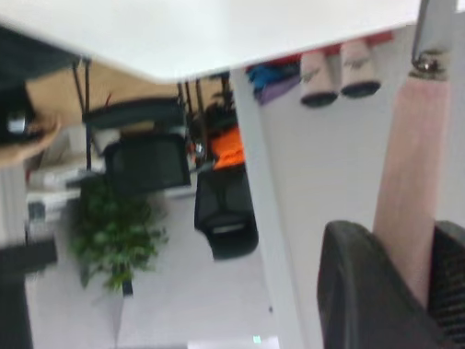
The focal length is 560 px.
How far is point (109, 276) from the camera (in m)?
3.12
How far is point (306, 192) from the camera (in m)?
1.27
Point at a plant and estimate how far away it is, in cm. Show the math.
Position in the image: (116, 233)
Edges: (70, 219), (154, 261)
Size in pixels = √((154 - 70)² + (261 - 219)²) = 94 px
Actual size ≈ 53.9 cm
Depth = focal length × actual size / size in pixels = 560 × 53.9 / 94 = 321.1 cm
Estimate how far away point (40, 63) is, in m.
1.07
